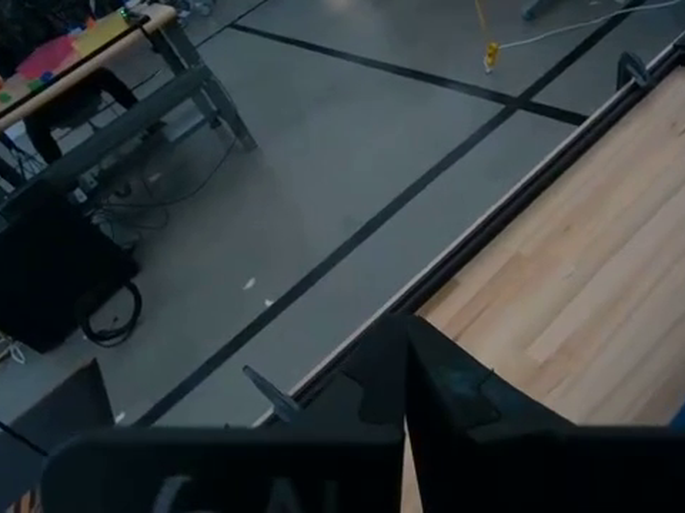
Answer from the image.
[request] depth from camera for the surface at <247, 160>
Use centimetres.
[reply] 288.9
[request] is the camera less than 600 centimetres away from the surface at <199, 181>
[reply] yes
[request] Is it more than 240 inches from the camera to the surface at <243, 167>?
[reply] no
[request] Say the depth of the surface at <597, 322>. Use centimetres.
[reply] 47.3
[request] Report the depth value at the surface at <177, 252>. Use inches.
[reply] 99.5
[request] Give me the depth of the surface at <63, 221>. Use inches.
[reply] 88.5
